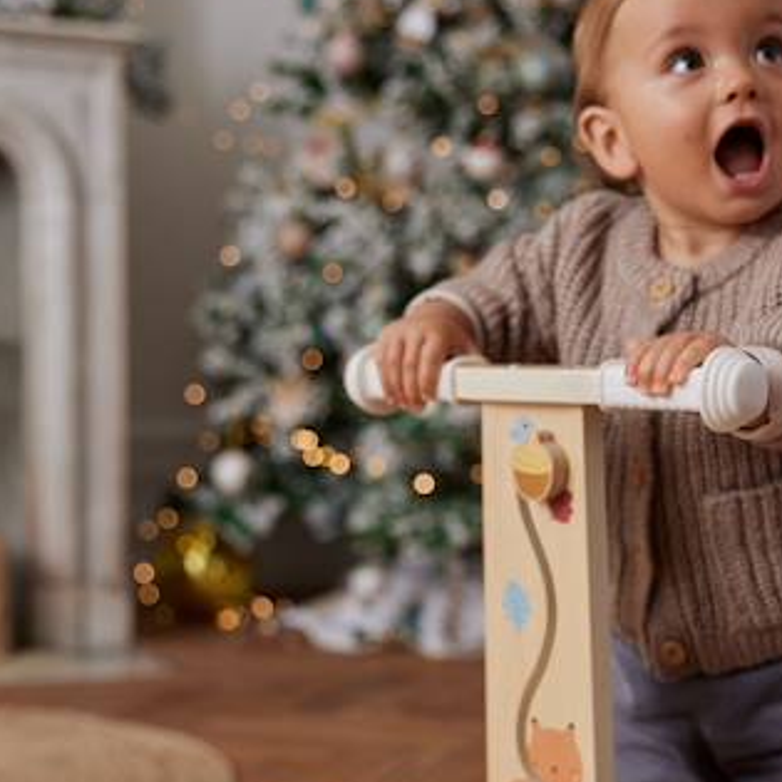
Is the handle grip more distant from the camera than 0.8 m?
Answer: Yes
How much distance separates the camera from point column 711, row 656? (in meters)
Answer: 1.86
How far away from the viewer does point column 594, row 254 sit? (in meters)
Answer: 1.88
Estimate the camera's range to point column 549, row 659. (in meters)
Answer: 1.73
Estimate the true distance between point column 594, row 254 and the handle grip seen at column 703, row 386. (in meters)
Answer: 0.32
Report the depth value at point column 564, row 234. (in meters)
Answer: 1.89
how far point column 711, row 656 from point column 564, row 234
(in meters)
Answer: 0.28
